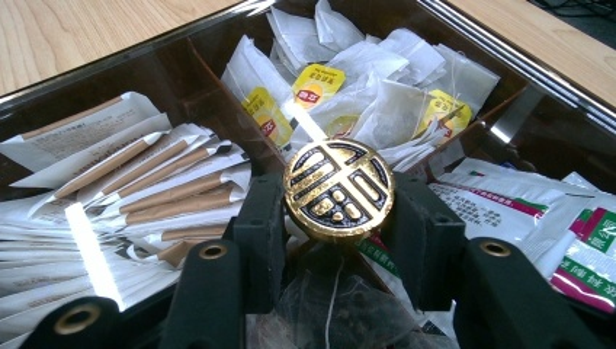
**Question:** Tell me the distance from the camera to the compartment tray near [509, 115]. In inches, please. No need to be exact. Just the number.
**Answer:** 7

**Question:** What's the camera's distance to the point at [253, 95] (inches)? No need to be exact. Just the number.
**Answer:** 6

**Question:** How far from the camera would you say the point at [374, 32] is (inches)? No need to be exact. Just the number.
**Answer:** 8

**Question:** Who's closer to the camera, the point at [504, 259] or the point at [28, 76]?
**Answer:** point at [504, 259]

**Question:** Compare the point at [130, 175] with the point at [442, 316]: which one is closer to the camera?
**Answer:** point at [442, 316]

**Question:** From the camera, how far is the point at [195, 16] (inches)? No need to be exact. Just the number.
**Answer:** 10

**Question:** I want to know how far the compartment tray near [509, 115] is from the point at [253, 95]. In inches, please. No need to be exact. Just the number.
**Answer:** 5

**Question:** Could you tell me how far apart the point at [130, 175] and the point at [442, 316] really are (inches)? No need to be exact. Just the number.
**Answer:** 6

